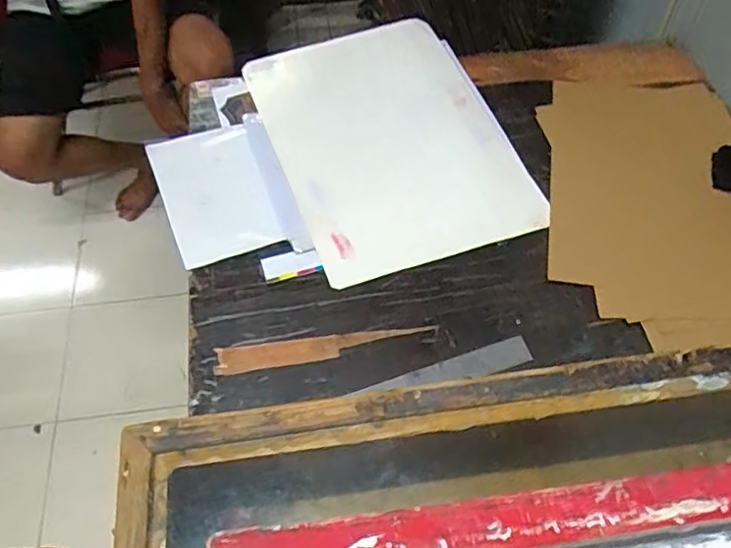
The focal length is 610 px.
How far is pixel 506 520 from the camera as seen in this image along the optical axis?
33.5 cm

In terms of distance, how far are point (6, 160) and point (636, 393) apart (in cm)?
145.1

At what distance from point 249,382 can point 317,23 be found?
1.80m

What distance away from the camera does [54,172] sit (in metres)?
1.51

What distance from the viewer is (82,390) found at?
1476 mm

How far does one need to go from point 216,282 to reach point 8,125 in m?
0.97

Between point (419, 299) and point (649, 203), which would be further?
point (649, 203)

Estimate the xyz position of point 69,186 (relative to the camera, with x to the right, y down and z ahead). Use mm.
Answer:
(-823, -244, 1710)

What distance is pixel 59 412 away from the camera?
1.44 m

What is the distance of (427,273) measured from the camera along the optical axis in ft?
2.23

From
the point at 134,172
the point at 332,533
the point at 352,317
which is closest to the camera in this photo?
the point at 332,533

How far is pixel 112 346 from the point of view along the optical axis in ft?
5.04

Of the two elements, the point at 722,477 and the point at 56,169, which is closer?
the point at 722,477

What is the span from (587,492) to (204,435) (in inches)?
10.10

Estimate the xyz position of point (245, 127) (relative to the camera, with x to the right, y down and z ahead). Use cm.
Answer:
(-15.5, -18.9, 79.2)

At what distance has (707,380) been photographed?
0.44 meters

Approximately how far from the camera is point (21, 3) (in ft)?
4.32

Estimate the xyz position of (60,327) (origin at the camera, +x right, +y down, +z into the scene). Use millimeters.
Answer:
(-798, 140, 1610)

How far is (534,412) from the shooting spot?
17.25 inches

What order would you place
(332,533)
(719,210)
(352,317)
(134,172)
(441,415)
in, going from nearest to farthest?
1. (332,533)
2. (441,415)
3. (352,317)
4. (719,210)
5. (134,172)

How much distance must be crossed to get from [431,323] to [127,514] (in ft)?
1.14

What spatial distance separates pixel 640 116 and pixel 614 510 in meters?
0.60

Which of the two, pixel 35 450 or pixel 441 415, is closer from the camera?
pixel 441 415
